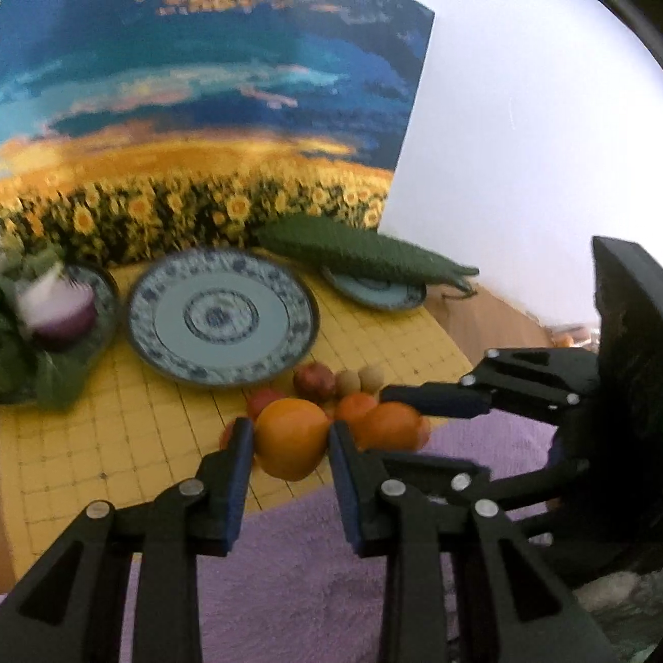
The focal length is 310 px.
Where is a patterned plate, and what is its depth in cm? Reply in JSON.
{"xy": [211, 316], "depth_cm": 27.5}
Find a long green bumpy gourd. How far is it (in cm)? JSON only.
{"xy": [313, 240], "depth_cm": 31.1}
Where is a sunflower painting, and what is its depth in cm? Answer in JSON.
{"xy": [146, 130], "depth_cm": 22.0}
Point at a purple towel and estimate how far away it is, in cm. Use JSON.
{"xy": [290, 594], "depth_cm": 14.2}
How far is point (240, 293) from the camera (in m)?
0.302
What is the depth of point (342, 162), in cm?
33.2
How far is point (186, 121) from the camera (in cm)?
23.0
